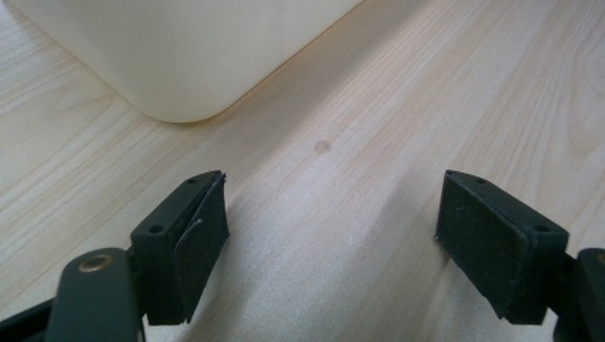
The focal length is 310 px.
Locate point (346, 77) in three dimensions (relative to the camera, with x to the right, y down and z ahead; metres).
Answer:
(0.019, -0.042, 0.140)

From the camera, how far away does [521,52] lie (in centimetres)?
15.0

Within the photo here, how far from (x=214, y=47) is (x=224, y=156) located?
3.9 centimetres

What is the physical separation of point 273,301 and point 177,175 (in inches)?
2.25

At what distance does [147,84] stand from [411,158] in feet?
0.325

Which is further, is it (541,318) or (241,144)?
(241,144)

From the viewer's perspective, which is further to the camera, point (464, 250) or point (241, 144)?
point (241, 144)

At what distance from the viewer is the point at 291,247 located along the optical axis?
0.103 metres

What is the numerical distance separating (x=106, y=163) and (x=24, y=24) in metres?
0.100

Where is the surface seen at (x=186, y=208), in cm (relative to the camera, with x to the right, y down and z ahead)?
(-2.6, 0.8, 6.8)

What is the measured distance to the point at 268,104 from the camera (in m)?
0.132

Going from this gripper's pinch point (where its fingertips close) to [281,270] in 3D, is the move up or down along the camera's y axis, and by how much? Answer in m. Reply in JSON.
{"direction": "down", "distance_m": 0.024}

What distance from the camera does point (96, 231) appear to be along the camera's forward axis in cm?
10.4

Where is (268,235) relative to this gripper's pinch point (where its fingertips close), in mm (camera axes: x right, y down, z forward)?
(-21, 14, -9)

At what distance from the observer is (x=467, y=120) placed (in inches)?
5.09

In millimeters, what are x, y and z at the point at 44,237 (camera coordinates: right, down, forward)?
(-86, 22, 103)

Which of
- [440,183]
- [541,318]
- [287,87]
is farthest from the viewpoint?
[287,87]

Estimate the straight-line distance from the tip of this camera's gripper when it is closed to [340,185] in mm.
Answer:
5

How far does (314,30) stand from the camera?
5.77 inches

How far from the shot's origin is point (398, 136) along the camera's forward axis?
4.92 inches

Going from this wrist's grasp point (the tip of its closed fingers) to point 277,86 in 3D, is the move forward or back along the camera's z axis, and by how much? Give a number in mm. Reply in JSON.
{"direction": "forward", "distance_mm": 23}

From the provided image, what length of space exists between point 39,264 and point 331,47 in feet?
0.468

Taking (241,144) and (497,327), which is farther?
(241,144)

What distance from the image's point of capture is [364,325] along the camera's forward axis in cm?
9.2

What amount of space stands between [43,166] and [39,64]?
57 mm

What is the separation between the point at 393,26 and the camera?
15.8cm

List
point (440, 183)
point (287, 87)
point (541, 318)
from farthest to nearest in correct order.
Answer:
point (287, 87), point (440, 183), point (541, 318)
